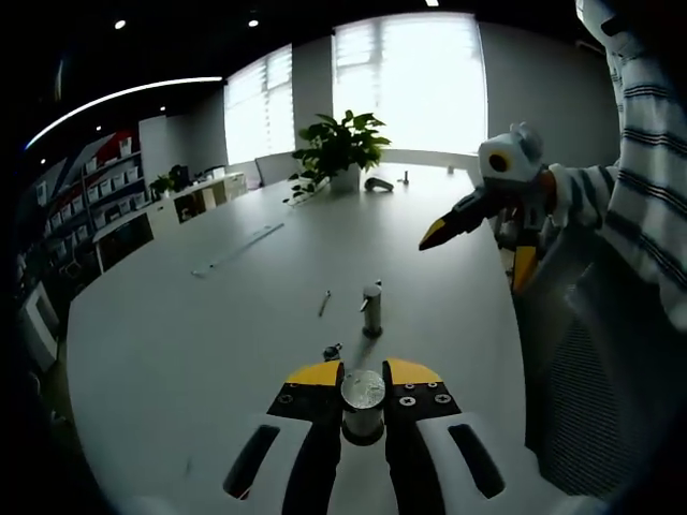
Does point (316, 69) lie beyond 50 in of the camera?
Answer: Yes.
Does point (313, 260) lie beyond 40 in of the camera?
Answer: No.
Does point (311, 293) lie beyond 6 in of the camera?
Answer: Yes.
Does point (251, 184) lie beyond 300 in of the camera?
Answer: No.
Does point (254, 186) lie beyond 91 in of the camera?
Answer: Yes.
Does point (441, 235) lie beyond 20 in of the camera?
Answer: No.
